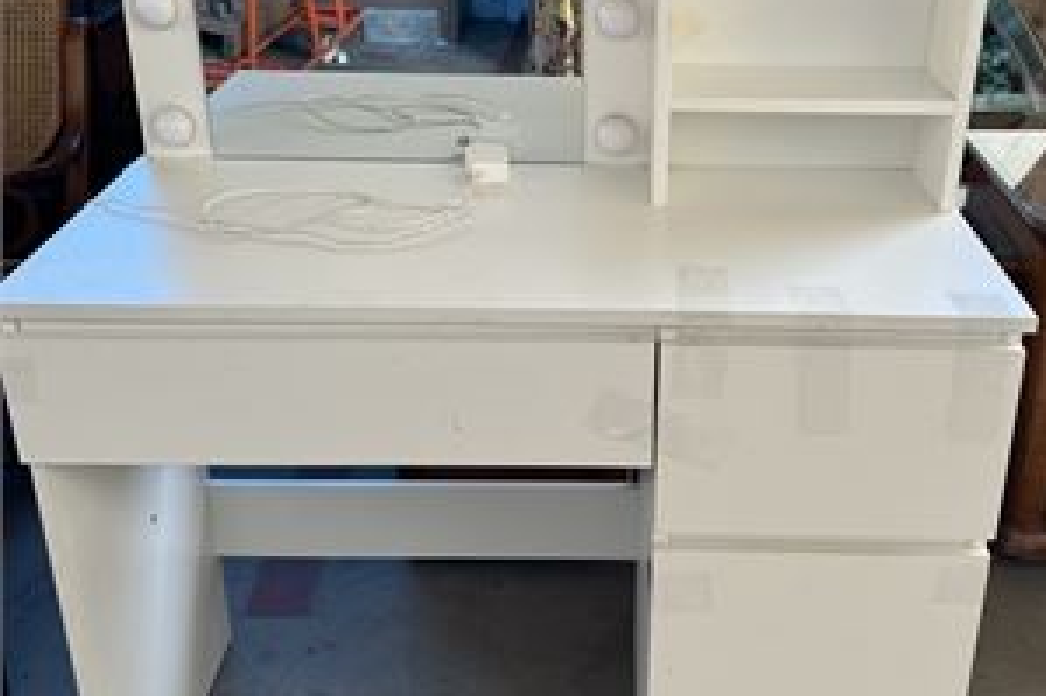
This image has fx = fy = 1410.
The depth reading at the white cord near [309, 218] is one hundred forty-nine centimetres.
